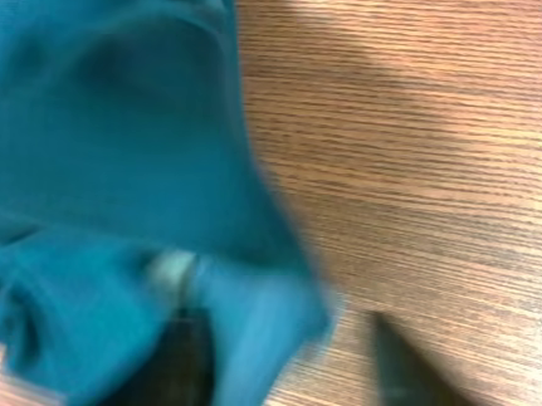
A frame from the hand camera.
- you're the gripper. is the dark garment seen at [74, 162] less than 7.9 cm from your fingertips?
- No.
